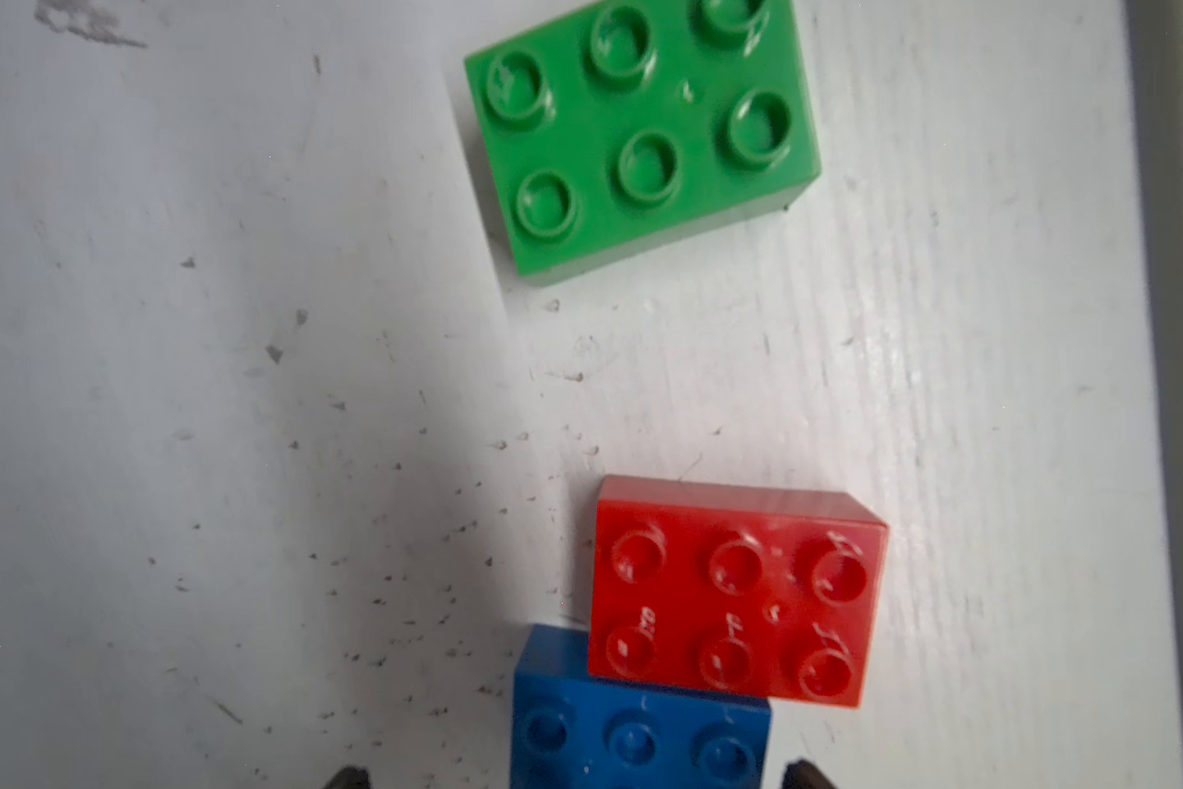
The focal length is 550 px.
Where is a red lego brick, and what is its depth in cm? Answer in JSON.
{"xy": [733, 575], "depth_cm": 9.4}
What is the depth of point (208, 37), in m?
0.108
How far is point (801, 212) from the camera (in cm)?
9.8
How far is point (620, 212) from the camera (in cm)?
8.5
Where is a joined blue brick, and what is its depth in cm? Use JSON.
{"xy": [634, 760], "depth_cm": 10.4}
